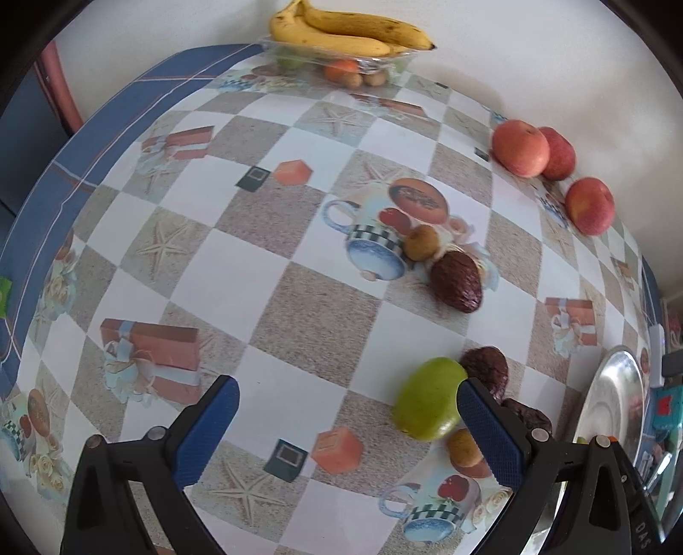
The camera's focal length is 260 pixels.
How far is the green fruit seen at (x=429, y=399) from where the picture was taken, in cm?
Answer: Approximately 12.1 cm.
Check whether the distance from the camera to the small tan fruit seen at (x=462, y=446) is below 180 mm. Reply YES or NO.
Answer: YES
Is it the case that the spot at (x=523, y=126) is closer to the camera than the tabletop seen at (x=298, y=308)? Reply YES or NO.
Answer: NO
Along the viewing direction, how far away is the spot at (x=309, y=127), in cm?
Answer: It's roughly 20.1 cm from the lens.
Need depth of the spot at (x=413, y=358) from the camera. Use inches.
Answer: 6.2 in, roughly.
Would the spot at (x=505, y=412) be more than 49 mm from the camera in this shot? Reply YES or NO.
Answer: YES
